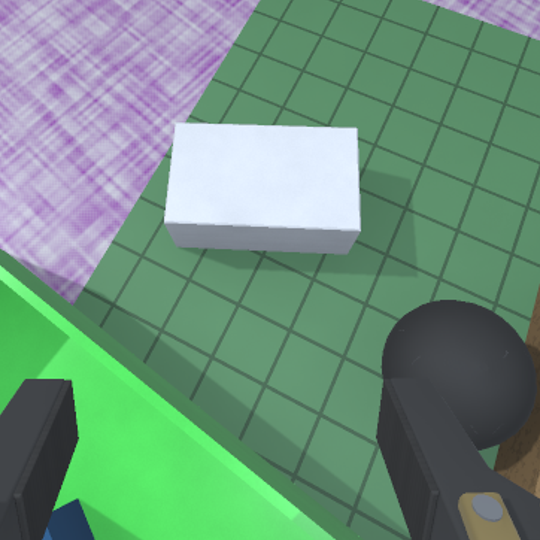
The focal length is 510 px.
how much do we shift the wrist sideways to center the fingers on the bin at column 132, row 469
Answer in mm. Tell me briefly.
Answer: I'd say 49 millimetres left.
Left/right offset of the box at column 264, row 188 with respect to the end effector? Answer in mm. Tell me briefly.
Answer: Maybe 18 millimetres right.
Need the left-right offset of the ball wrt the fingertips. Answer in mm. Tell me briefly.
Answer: Looks like 95 millimetres right.
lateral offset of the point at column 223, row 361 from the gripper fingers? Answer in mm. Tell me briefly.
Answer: From here, 4 millimetres left.
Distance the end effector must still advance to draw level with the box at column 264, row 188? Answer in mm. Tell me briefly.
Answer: That'd be 151 millimetres.
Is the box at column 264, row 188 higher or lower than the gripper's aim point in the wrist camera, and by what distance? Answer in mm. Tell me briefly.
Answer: Approximately 4 millimetres up.
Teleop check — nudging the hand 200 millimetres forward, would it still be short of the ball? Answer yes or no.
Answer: No.
